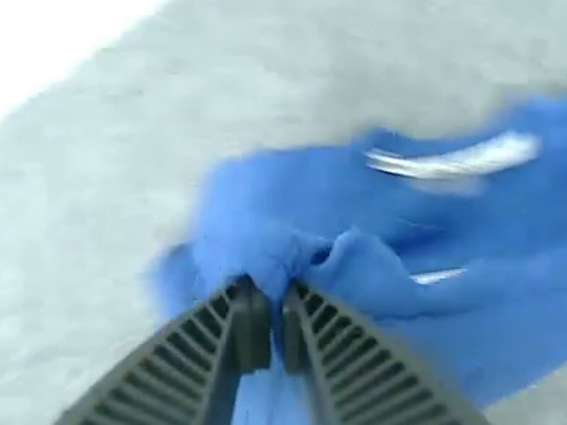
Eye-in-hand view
Prompt: From this vantage point, how far off is the point at 321,396?
a: 22 mm
b: 59 mm
c: 98 mm
d: 36 mm
Response: c

Prompt: For this image, determine the depth of the point at 538,89.
a: 739 mm
b: 380 mm
Response: b

Prompt: Compute the depth of the point at 308,118 in camera coordinates.
a: 406 mm
b: 658 mm
Response: a

Prompt: Would you say the point at 190,55 sits under 740 mm away from the camera?
a: No
b: Yes
Response: b

Prompt: In three-dimensional space, how far apart are the point at 446,4 and the point at 538,89?
a: 88 mm
b: 45 mm
Response: a

Prompt: What's the distance between the point at 321,396 and the point at 29,254?
a: 166 mm
b: 77 mm
c: 358 mm
Response: c

Prompt: Would you say the point at 242,130 lies more than 200 mm from where the camera is?
a: No
b: Yes
Response: b

Prompt: Please estimate how far the point at 242,130 lies from the point at 190,55.
a: 43 mm
b: 76 mm
Response: b

